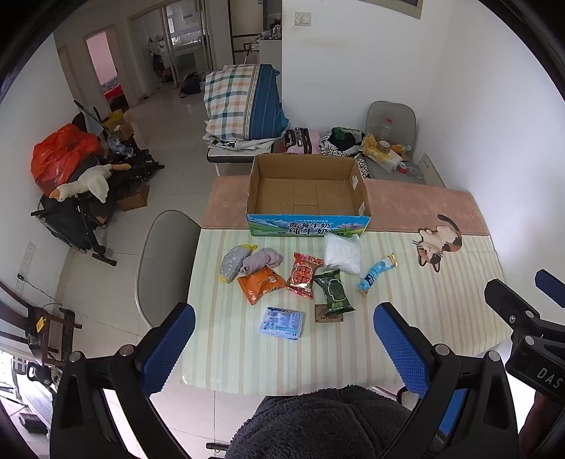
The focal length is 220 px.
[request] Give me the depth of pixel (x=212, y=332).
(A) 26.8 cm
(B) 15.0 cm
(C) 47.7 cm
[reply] C
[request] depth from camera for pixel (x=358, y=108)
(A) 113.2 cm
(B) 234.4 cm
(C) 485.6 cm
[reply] A
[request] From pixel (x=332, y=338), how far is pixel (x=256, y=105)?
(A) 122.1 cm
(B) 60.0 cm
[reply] A
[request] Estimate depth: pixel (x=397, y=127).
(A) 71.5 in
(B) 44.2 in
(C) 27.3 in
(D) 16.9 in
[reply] B
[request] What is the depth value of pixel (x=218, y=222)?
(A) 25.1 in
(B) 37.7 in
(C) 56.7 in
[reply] A
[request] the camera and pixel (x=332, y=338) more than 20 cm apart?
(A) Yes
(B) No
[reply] A
